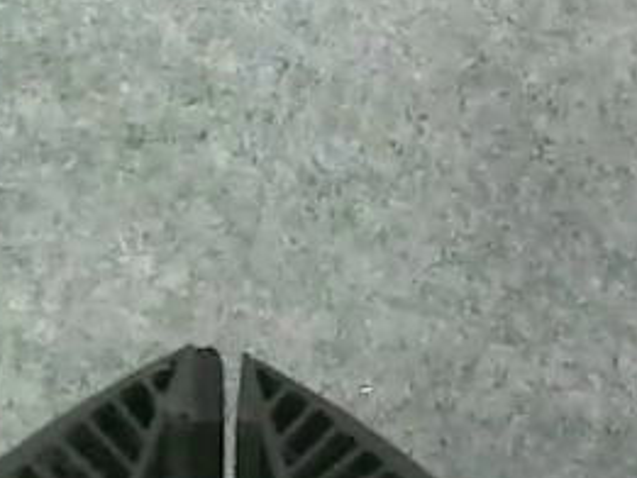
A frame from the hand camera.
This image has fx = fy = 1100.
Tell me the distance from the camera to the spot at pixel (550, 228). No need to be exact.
around 35cm

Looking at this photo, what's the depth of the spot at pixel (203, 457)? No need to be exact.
around 13cm

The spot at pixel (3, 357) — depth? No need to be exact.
around 30cm

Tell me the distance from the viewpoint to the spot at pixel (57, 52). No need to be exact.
around 31cm

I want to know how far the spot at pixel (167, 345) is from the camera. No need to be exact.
around 31cm

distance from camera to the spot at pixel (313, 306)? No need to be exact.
around 33cm

